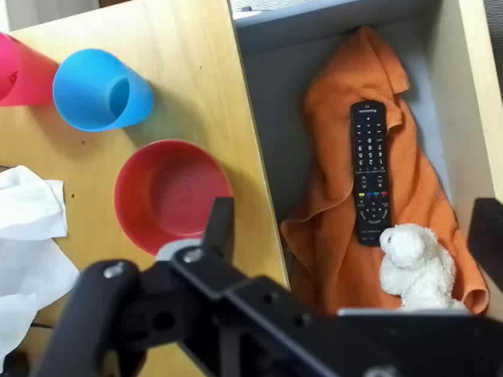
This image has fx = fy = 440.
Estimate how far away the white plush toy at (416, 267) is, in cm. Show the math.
Actual span ≈ 9.9 cm
Endpoints: (380, 268), (454, 266)
Span in the image = √((454 − 380)² + (268 − 266)²) = 74 px
Distance from the camera = focal length × actual span / span in the image = 440 × 9.9 / 74 = 58.9 cm
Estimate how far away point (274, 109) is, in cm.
70.1
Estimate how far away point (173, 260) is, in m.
0.12
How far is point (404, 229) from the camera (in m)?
0.60
